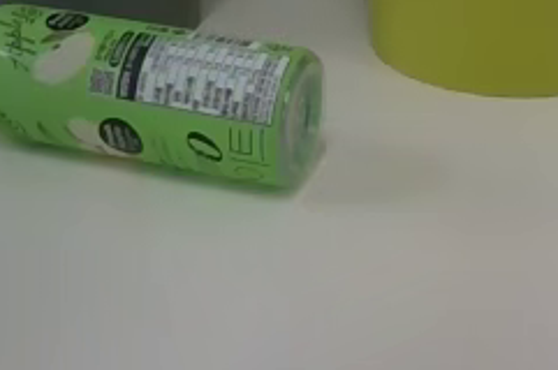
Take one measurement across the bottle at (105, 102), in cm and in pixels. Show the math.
Real span ≈ 6.1 cm
Edge pixels: (98, 152), (119, 19)
Span in the image = √((119 - 98)² + (152 - 19)²) = 135 px
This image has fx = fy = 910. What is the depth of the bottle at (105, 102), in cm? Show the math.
Depth = focal length · real span / span in the image = 910 · 6.1 / 135 = 41.1 cm
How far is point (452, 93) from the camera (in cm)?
53.3
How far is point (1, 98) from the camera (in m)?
0.413
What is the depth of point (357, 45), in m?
0.593
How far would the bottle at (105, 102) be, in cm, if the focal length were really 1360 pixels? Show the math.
Depth = focal length · real span / span in the image = 1360 · 6.1 / 135 = 61.5 cm
